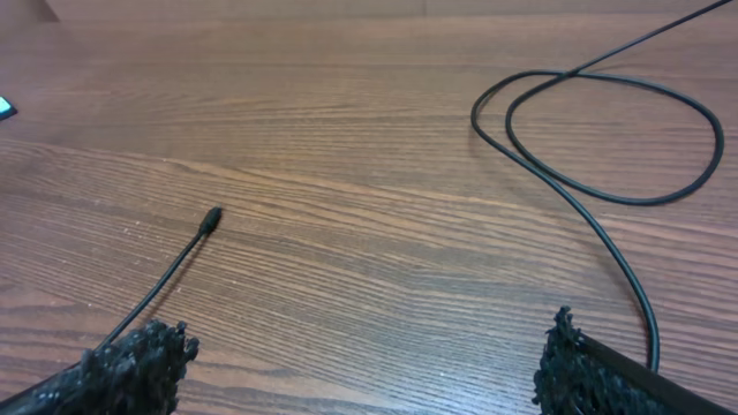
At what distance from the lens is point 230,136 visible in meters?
0.409

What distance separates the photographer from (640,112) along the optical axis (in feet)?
1.135

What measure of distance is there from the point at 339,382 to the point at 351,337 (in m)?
0.028

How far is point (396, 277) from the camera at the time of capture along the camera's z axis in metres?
0.260

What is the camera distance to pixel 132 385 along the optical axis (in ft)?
0.246

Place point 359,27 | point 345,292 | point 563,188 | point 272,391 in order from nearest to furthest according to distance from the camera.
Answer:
point 272,391, point 345,292, point 563,188, point 359,27

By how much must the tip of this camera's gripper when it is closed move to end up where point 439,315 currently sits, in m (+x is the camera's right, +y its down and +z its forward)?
(0.047, 0.035, 0.143)

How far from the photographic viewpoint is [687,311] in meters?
0.218

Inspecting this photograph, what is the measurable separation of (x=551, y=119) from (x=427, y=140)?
12.1cm

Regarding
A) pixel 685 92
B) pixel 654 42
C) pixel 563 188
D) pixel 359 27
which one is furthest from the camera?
pixel 359 27

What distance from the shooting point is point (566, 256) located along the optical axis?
0.254 m

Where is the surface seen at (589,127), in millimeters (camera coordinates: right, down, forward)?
(206, -72, 342)

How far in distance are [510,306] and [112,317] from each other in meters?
0.277

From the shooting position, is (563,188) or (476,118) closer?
(563,188)

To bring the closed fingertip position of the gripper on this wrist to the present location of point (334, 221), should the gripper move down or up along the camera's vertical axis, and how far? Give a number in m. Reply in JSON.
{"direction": "up", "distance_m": 0.022}

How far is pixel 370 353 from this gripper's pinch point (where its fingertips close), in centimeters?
14.3

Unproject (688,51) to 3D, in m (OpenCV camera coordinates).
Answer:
(0.352, -0.168, 0.404)

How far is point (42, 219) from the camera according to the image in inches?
13.99

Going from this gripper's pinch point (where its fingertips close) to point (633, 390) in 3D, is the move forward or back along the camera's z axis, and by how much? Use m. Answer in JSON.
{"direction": "back", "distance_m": 0.030}

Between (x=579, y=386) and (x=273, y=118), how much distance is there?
15.72 inches

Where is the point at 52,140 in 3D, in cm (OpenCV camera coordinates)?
(-38.8, -8.2, 45.9)

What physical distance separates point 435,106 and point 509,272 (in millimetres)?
210

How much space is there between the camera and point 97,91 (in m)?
0.541

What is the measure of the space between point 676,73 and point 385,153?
31.4 centimetres

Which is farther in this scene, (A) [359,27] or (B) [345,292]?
(A) [359,27]

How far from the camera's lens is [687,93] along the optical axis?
0.355 metres

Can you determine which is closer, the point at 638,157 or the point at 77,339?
the point at 77,339
